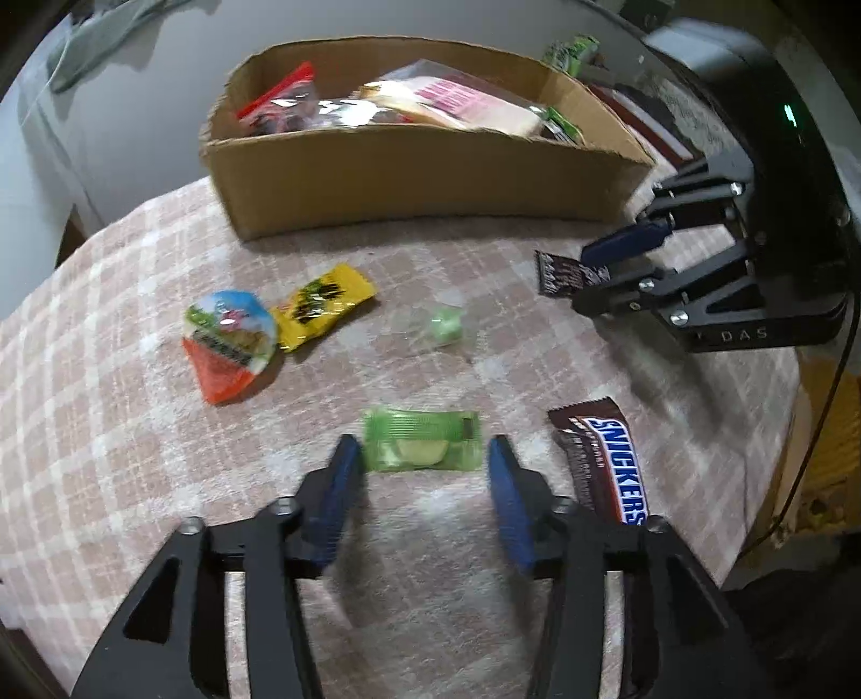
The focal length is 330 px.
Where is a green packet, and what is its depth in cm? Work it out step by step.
Position in the image: (402, 440)
Edges: (364, 439), (480, 439)
Span in the image = 480 - 364 = 116 px
Real span ≈ 4.7 cm
Distance = focal length * real span / span in the image = 330 * 4.7 / 116 = 13.4 cm
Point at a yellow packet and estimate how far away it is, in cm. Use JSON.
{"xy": [312, 309], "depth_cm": 13.1}
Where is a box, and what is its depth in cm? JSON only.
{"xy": [279, 183], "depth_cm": 11.9}
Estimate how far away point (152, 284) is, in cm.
13.1
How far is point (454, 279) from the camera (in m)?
0.159
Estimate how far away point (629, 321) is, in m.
0.170
